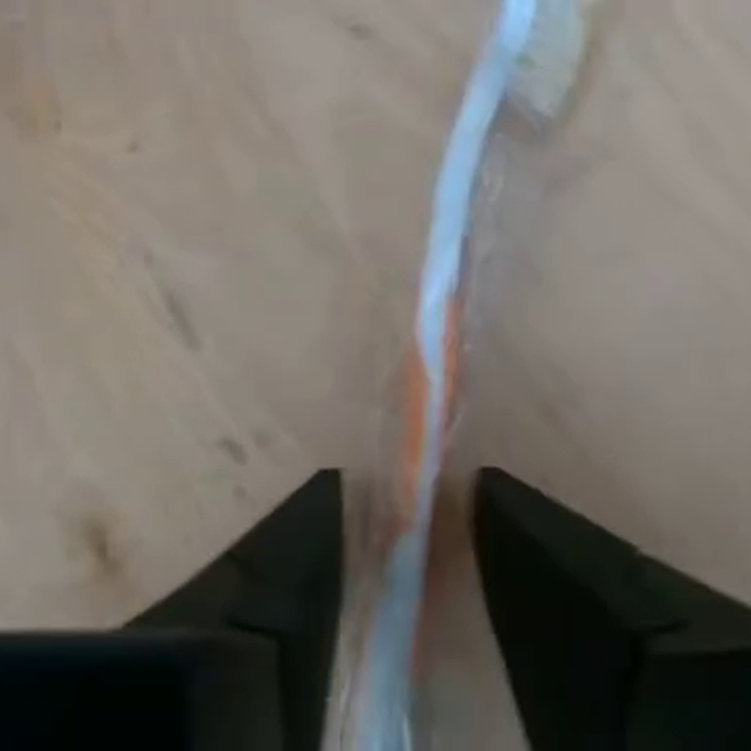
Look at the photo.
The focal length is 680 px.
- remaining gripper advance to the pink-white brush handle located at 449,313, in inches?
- 0.5 inches
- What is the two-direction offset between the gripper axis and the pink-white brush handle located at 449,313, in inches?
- 0.3 inches right and 1.1 inches up
